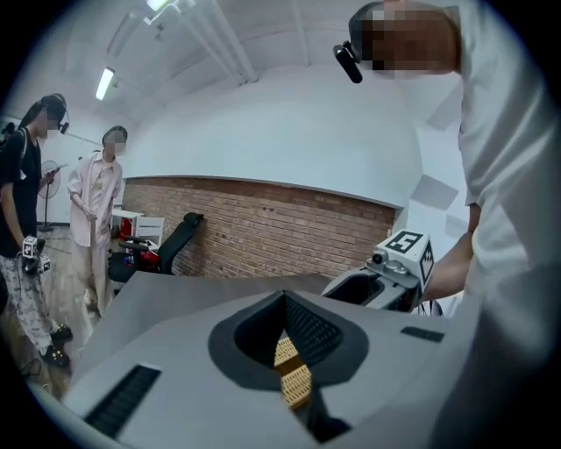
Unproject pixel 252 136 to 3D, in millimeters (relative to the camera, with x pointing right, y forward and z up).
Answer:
(-281, 1122, 856)

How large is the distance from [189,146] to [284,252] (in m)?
1.74

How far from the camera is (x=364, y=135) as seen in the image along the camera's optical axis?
88.0 cm

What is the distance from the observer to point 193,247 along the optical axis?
140.2 cm

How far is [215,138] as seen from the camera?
1.24 meters

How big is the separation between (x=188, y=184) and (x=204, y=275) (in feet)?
3.78

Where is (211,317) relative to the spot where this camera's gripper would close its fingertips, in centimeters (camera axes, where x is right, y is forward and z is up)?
(-4.9, -4.6, -0.1)

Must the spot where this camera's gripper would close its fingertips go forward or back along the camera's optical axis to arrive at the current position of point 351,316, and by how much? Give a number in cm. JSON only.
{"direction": "back", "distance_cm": 4.8}

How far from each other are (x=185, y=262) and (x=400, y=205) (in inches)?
90.69

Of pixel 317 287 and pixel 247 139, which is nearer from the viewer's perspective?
pixel 317 287

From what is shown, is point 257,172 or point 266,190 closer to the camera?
point 257,172

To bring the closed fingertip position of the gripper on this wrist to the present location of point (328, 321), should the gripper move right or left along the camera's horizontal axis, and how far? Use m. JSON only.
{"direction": "right", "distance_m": 0.018}

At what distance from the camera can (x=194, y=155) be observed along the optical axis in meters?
1.31

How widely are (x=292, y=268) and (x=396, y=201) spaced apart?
40.19 inches

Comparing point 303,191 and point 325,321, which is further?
point 303,191

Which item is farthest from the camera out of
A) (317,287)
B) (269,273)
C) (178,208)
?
(178,208)

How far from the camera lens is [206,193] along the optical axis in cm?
137.8

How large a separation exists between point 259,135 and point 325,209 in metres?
0.92

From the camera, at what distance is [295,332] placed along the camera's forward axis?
3.30 inches

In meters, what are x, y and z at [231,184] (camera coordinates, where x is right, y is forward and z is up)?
(-0.512, 1.298, 0.422)

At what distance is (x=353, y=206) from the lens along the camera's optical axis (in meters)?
1.02

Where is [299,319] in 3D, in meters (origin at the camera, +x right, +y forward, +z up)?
(0.013, 0.083, -0.068)

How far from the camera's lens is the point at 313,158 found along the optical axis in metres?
0.98

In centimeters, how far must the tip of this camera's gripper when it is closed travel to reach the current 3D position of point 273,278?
75.4

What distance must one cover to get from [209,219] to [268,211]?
0.70 metres

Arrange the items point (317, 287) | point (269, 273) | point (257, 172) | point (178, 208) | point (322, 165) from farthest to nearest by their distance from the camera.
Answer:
point (178, 208) → point (269, 273) → point (257, 172) → point (322, 165) → point (317, 287)

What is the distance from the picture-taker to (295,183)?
1.01 metres
